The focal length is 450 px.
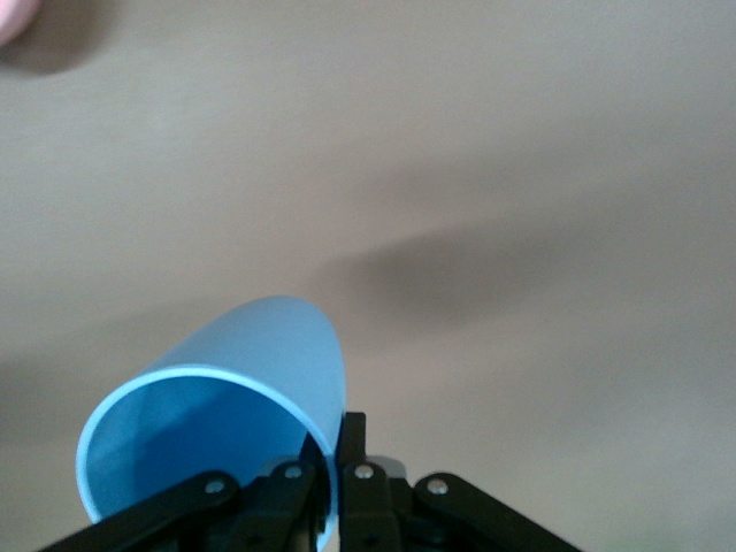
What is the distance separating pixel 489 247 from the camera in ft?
1.204

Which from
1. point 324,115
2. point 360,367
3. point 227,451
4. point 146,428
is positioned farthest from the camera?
point 360,367

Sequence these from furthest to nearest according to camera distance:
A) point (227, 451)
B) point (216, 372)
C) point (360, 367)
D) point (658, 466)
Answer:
point (658, 466)
point (360, 367)
point (227, 451)
point (216, 372)

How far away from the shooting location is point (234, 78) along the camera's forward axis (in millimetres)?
311

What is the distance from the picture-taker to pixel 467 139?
1.107 ft

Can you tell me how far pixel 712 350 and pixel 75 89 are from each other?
1.893 ft

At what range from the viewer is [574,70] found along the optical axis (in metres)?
0.327

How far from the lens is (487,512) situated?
0.327ft

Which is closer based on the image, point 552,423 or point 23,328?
point 23,328

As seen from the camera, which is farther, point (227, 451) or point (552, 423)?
point (552, 423)

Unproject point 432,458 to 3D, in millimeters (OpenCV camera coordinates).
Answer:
(61, 177, 434)

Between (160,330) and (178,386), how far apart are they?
20.6 centimetres

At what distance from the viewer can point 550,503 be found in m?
0.466

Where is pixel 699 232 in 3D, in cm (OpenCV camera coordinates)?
(28.2, -3.9, 37.8)

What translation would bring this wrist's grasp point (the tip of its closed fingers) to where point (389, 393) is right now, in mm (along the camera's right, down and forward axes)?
(27, 46, 242)

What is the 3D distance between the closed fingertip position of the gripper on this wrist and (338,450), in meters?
0.032

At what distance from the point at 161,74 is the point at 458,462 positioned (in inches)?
16.54

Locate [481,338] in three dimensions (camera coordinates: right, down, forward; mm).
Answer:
(98, 54, 394)

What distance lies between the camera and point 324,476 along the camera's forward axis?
131 millimetres

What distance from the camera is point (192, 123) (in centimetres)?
31.8

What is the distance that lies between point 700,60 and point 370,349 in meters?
0.340

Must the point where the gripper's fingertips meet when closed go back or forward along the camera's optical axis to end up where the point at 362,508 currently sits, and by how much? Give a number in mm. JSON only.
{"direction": "back", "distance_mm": 66}

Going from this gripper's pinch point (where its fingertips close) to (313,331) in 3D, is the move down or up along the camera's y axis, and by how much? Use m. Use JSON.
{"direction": "up", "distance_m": 0.037}

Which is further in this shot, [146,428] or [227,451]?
[227,451]

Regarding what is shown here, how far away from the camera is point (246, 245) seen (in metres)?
0.350

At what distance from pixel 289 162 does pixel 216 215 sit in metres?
0.069

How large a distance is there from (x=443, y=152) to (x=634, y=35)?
161mm
